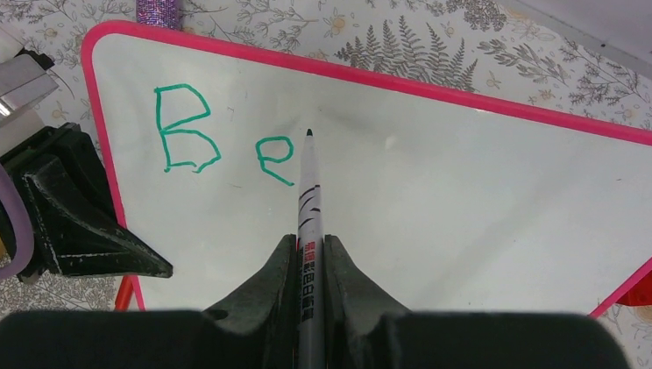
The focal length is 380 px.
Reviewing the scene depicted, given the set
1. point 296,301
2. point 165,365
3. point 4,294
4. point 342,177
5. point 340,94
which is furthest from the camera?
point 4,294

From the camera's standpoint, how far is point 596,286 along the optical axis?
10.00 inches

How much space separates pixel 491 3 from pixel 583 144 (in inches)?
12.09

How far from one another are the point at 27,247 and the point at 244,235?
0.406 ft

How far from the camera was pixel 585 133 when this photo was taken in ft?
0.634

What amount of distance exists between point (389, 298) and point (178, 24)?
1.322 feet

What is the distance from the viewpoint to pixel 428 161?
0.212 meters

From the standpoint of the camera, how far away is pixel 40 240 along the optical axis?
0.254m

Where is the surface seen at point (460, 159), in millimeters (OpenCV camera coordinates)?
(73, -13, 210)

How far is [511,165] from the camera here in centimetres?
20.8

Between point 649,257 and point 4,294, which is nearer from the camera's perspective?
point 649,257

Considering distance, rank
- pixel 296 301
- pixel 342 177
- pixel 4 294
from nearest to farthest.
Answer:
1. pixel 296 301
2. pixel 342 177
3. pixel 4 294

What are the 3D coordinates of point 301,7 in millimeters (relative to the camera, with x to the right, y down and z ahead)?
(-28, -194, 420)

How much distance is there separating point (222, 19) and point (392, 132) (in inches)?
11.65

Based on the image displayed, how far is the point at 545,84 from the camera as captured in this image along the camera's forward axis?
0.431m

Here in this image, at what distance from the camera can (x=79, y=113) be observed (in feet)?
1.282

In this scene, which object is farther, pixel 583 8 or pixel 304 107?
pixel 583 8

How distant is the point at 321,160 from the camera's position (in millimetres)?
221

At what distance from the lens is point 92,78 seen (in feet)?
0.677

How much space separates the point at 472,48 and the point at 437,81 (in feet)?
0.187

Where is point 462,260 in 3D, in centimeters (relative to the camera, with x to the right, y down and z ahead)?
(9.0, 5.1, 25.3)

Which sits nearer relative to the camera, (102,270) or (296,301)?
(296,301)

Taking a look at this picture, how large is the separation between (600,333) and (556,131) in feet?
0.624
